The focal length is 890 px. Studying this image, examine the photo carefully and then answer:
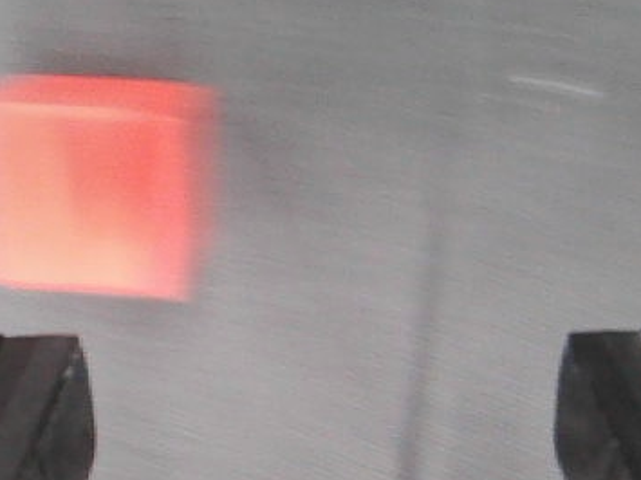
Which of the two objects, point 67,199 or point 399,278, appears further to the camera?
point 399,278

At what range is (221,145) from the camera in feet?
0.63

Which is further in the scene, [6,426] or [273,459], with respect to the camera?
[273,459]

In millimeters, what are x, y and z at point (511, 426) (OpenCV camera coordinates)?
(43, 42, 207)

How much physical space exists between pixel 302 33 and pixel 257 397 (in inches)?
3.33

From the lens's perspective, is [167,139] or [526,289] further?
[526,289]

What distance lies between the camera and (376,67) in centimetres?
18.3

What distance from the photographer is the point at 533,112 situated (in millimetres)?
184

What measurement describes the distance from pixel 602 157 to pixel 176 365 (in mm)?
105

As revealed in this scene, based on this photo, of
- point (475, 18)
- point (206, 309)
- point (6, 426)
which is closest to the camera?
point (6, 426)

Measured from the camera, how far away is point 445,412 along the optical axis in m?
0.21

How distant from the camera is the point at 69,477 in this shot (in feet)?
0.36

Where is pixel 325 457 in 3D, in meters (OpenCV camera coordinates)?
(0.001, 0.050, 0.213)

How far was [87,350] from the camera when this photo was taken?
208 mm

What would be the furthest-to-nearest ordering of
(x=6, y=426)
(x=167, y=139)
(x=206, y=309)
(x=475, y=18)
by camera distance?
(x=206, y=309) → (x=475, y=18) → (x=167, y=139) → (x=6, y=426)

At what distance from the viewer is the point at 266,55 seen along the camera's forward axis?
7.22 inches

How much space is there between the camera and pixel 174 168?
16.1 cm

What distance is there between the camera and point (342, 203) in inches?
7.61

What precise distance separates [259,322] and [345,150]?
0.146 ft

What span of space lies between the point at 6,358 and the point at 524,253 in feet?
0.39

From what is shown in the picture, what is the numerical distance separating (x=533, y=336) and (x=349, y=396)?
0.04 m

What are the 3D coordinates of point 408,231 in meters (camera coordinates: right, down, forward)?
(0.019, -0.002, 0.194)

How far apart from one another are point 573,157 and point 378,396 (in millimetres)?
69
